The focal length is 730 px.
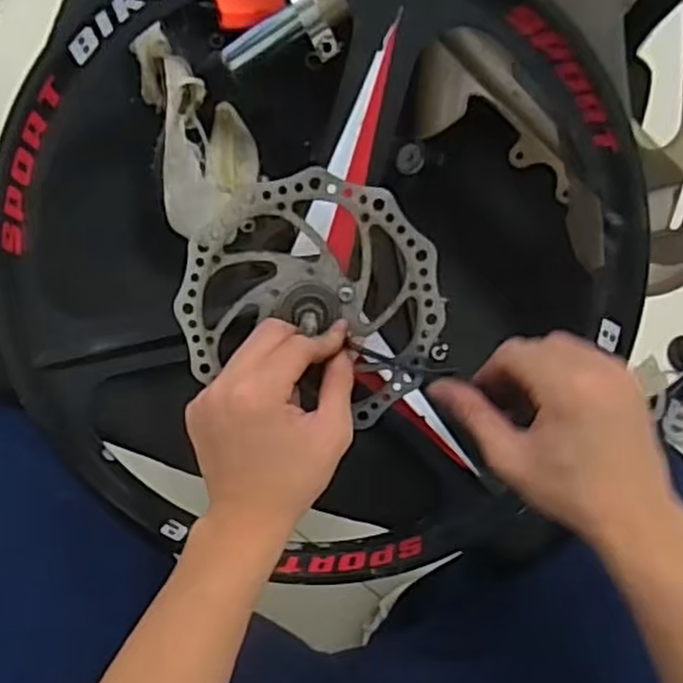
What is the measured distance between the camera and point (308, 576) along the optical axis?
52.4cm

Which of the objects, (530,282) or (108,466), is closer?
(108,466)

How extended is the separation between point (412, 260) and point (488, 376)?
7.9 centimetres

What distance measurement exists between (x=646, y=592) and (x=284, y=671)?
254mm

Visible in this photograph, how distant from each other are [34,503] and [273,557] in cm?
19.7

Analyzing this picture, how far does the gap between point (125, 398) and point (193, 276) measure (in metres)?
0.13

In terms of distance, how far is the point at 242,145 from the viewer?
0.56m

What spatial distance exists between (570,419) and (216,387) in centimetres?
18.2

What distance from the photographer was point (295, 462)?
1.273ft

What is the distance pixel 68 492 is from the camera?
48.8 centimetres

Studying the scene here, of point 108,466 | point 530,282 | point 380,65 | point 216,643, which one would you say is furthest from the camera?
point 530,282

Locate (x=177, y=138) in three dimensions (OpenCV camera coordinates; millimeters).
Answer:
(-103, -121, 471)

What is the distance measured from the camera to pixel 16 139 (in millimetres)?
451

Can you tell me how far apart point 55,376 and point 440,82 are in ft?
1.06

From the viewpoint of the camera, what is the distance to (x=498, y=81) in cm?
49.8

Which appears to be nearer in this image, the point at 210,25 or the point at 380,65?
the point at 380,65

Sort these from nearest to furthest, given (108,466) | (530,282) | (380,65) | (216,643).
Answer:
(216,643), (380,65), (108,466), (530,282)

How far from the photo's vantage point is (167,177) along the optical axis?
0.47 metres

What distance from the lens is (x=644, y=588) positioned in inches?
14.36

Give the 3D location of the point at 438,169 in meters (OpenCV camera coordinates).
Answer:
(0.072, -0.125, 0.593)

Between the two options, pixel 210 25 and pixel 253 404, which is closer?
pixel 253 404

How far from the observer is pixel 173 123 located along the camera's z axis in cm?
46.9

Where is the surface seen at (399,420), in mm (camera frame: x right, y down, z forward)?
(40, 58, 513)
